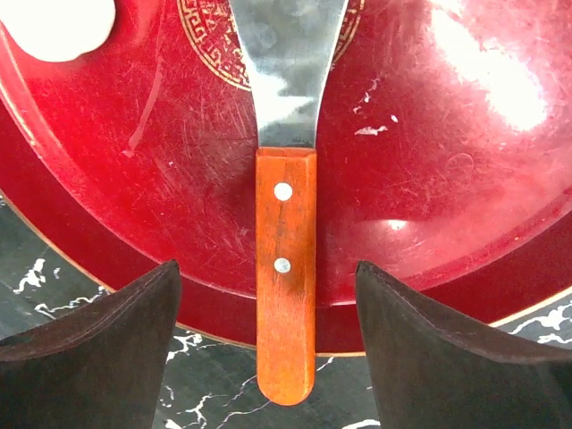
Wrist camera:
distance gripper fingertips→the knife? Report lengths in metres.
0.086
how much to nudge the hand left or right for the dough
Report lengths in metres.
left 0.071
After going 0.15 m forward, am I still short of the dough? Answer yes or no.
No
